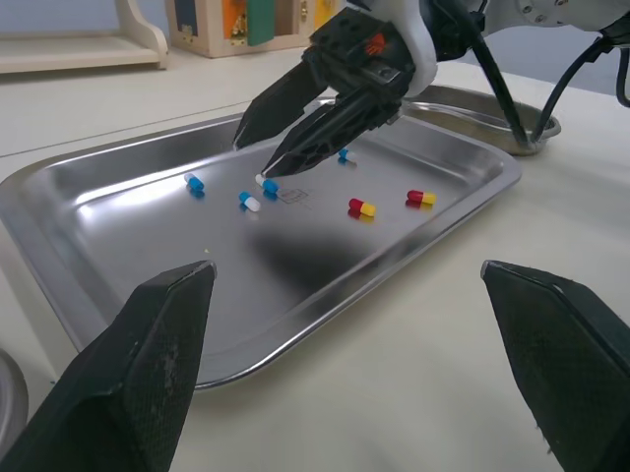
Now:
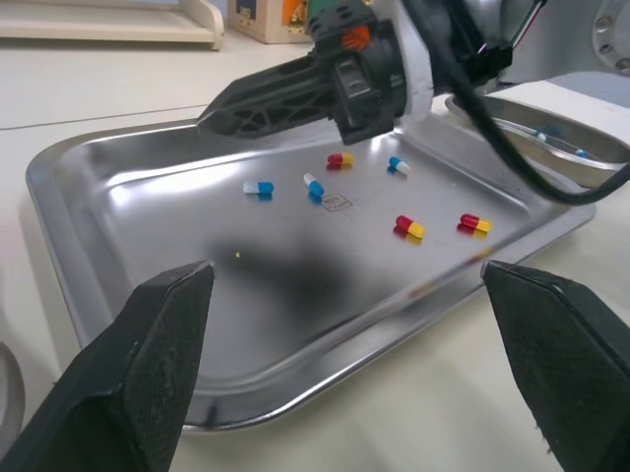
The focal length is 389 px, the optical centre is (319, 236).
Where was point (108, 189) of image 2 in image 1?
[75, 208]
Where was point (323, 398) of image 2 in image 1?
[298, 358]
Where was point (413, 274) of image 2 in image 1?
[369, 247]
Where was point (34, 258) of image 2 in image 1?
[13, 278]
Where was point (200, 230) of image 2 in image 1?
[169, 235]
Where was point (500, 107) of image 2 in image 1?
[437, 93]
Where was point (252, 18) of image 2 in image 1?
[194, 34]
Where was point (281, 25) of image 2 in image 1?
[223, 38]
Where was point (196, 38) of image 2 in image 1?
[141, 60]
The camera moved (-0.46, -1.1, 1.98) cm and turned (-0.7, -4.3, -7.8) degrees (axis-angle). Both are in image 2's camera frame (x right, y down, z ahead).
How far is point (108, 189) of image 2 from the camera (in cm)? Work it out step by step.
Same point in image 1: (75, 208)
Lens distortion: small
With the camera's turn undone = (75, 208) rotated by (0.7, 4.3, 7.8) degrees = (120, 175)
Shift in y = 175 - 189 = -14 px
Pixels from centre = 175 - 236 = -61 px
Depth = (focal length · move down - pixels from centre · move ahead) / shift = (389 · (-1.1) - (-61) · 1.98) / (-14) = (-427.9 - (-120.78)) / (-14) = -307.12 / (-14) = 21.9 cm
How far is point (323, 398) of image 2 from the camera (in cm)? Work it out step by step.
Same point in image 1: (298, 358)
Lens distortion: small
With the camera's turn undone = (298, 358) rotated by (0.7, 4.3, 7.8) degrees = (311, 351)
Shift in y = 351 - 398 = -47 px
Pixels from centre = 351 - 236 = 115 px
Depth = (focal length · move down - pixels from centre · move ahead) / shift = (389 · (-1.1) - 115 · 1.98) / (-47) = (-427.9 - 227.7) / (-47) = -655.6 / (-47) = 13.9 cm
